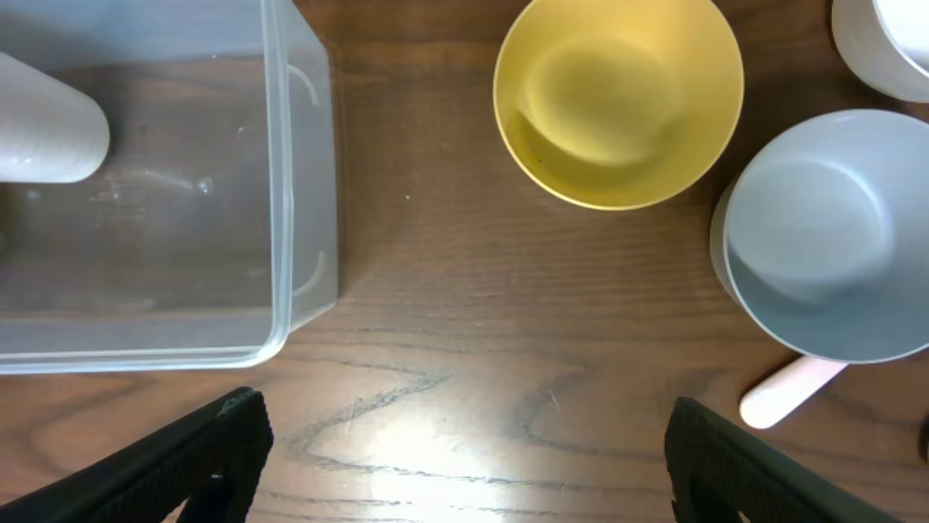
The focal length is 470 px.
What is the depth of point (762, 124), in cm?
26.3
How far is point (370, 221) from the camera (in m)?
0.285
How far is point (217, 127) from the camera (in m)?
0.292
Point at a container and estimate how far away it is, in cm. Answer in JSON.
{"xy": [169, 254], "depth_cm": 29.7}
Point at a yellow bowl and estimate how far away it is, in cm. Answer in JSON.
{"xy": [620, 77], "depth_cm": 26.8}
